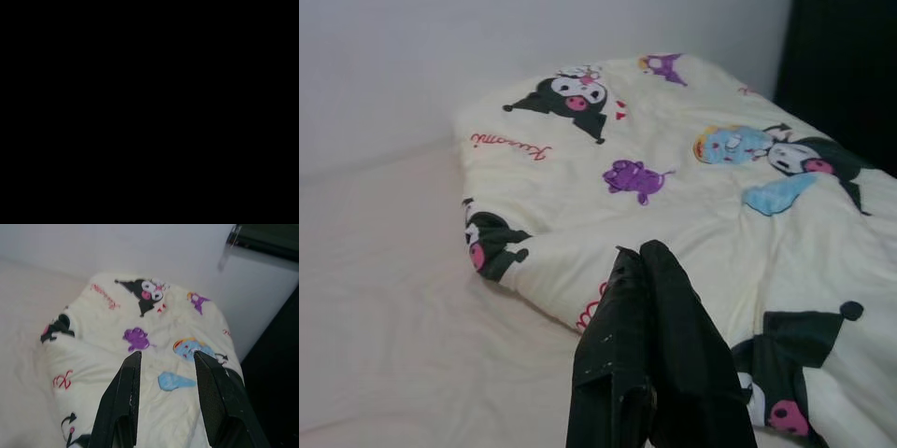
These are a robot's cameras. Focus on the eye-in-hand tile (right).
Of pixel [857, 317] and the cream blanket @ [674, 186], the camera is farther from the cream blanket @ [674, 186].
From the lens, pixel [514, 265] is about 44.7 centimetres away.
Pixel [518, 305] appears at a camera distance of 49.3 centimetres.
